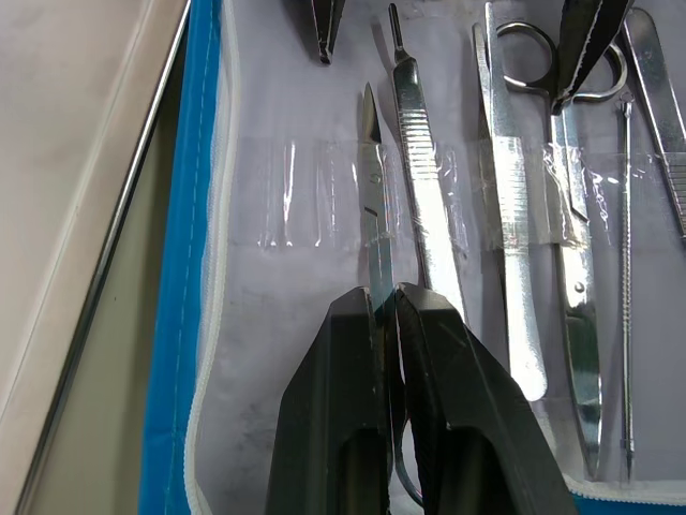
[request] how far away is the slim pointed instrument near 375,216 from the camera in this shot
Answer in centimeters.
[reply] 11.8 cm.
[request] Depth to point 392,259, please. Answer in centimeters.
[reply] 11.4 cm.
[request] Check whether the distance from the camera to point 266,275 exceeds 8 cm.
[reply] Yes.
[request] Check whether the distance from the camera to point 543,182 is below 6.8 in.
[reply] Yes.
